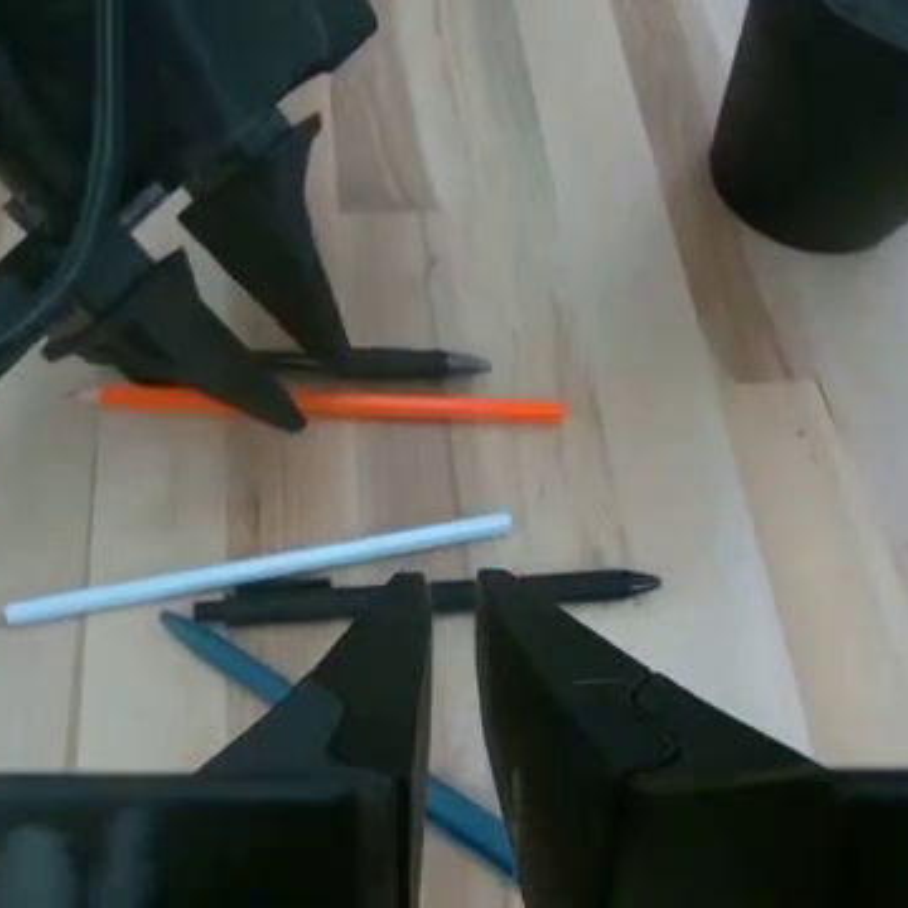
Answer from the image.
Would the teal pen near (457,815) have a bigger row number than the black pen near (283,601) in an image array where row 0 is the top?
yes
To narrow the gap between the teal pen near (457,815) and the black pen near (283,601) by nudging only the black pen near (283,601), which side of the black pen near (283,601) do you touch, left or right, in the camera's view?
left
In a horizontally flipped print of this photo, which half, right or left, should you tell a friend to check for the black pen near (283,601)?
right
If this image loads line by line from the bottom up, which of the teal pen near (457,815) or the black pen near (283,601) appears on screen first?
the teal pen
